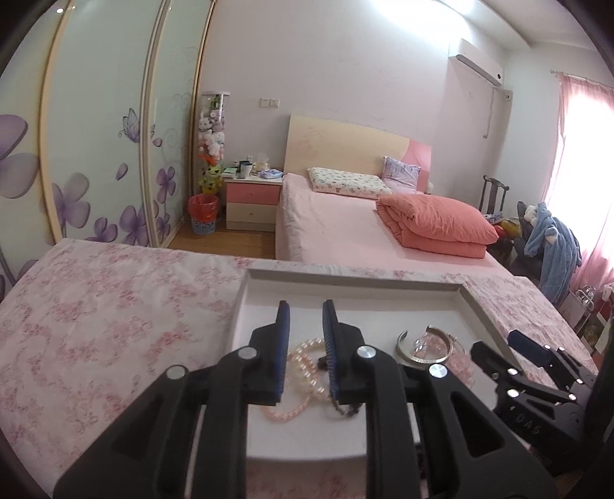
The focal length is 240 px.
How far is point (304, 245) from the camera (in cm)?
105.4
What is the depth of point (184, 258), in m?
0.325
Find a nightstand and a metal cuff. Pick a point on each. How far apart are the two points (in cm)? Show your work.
Nightstand: pixel (252, 198), depth ≈ 185.4 cm
Metal cuff: pixel (431, 329), depth ≈ 24.5 cm
Gap in the image plane ≈ 78.4 cm
Depth gap = 185.4 − 24.5 = 160.9 cm
Total distance = √(gap in the image plane² + depth gap²) = √(78.4² + 160.9²) = 179.0 cm
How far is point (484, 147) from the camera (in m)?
2.163
